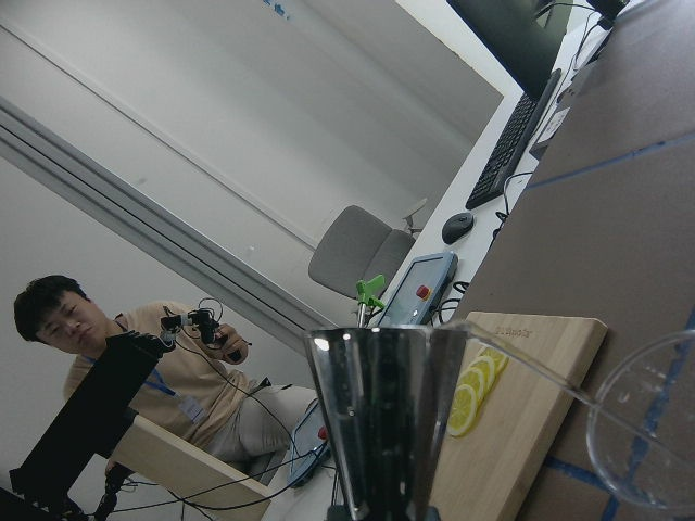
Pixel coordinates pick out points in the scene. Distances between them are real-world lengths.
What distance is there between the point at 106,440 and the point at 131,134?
5.792 ft

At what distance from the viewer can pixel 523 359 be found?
533 millimetres

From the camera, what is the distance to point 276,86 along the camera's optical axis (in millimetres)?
2760

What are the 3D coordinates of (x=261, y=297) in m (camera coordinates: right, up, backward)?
(-0.118, -0.047, -0.685)

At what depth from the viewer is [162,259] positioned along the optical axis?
25.91 inches

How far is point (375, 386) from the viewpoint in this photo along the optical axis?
0.123m

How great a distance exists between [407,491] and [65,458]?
129.0 cm

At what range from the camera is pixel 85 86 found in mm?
2460

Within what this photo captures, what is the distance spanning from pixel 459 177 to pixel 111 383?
112.6 cm

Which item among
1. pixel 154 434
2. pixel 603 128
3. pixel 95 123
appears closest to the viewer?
pixel 603 128

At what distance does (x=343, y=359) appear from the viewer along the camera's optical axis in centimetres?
12.7

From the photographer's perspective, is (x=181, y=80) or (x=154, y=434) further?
(x=181, y=80)

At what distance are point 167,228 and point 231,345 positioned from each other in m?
0.890

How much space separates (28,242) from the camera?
7.622 ft

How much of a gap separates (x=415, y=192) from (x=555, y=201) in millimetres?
2238

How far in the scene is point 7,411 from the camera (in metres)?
2.217

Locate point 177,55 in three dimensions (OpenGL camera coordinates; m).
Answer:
(-0.885, 1.078, -2.619)

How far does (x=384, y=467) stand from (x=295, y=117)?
2802 millimetres

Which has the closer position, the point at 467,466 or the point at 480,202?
the point at 467,466

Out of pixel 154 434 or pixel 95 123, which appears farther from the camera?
pixel 95 123

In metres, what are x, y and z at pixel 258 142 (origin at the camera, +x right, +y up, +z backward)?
(-0.475, 0.644, -2.695)

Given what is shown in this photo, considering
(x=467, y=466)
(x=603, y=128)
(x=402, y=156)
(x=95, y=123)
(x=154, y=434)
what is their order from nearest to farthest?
(x=467, y=466) → (x=603, y=128) → (x=154, y=434) → (x=95, y=123) → (x=402, y=156)

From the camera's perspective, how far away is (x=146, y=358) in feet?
3.986
